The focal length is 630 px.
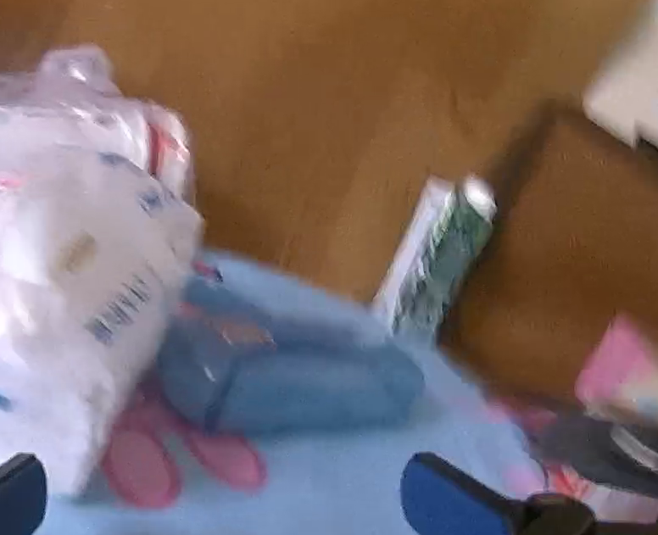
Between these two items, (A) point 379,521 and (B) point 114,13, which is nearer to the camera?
(A) point 379,521

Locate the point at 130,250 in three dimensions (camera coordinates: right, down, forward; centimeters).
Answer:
(-6.6, -0.6, 20.4)

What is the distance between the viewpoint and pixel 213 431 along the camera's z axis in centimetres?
22.7

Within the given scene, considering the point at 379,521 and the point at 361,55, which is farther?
the point at 361,55

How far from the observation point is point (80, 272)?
0.549 ft

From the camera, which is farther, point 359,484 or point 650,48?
point 650,48

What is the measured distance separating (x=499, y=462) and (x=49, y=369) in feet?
0.825

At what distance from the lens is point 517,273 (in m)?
0.546

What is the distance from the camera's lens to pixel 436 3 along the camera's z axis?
1.543ft

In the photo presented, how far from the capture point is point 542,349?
22.24 inches

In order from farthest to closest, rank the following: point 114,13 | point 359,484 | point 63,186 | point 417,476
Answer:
point 114,13, point 359,484, point 63,186, point 417,476

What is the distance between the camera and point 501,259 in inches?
21.29

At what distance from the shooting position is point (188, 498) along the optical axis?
190 millimetres

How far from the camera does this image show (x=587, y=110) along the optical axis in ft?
1.743

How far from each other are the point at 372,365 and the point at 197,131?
25.9 centimetres

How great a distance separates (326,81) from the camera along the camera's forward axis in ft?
1.588

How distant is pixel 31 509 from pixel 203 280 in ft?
0.904

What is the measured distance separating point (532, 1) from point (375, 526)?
434mm

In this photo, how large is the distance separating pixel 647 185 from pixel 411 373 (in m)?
0.361

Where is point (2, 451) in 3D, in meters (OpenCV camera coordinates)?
(-0.090, 0.051, 0.154)

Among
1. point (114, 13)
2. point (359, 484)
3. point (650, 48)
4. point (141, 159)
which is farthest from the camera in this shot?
point (650, 48)

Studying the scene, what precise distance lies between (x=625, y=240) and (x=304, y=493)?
45.4cm

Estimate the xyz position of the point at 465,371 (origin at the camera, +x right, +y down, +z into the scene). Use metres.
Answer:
(0.100, 0.074, 0.447)
